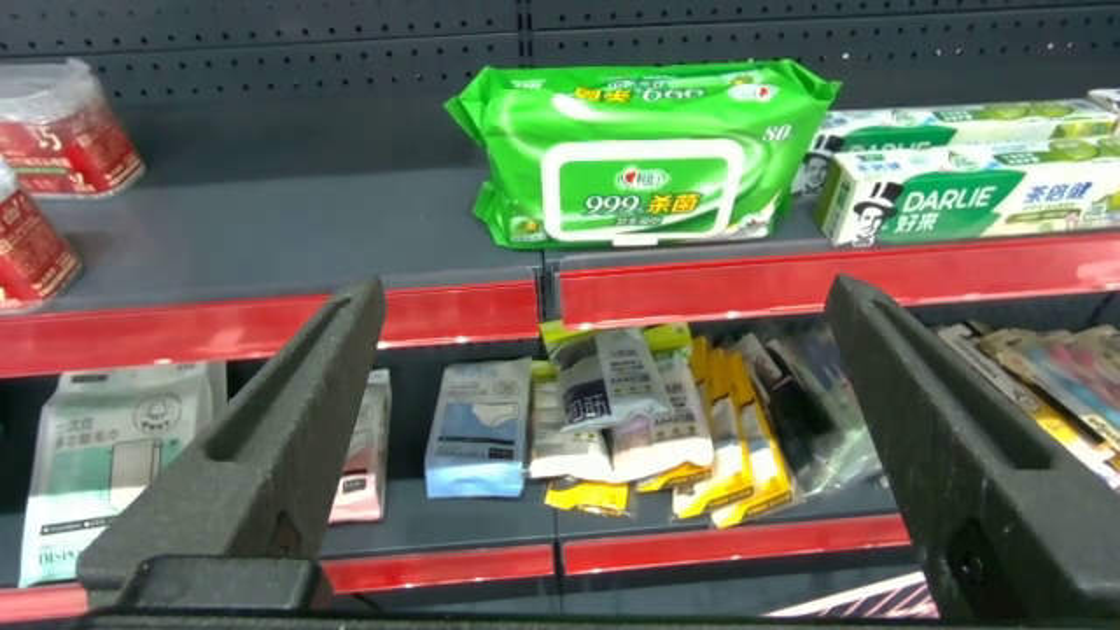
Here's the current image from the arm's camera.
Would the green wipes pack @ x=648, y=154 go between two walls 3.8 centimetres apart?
no
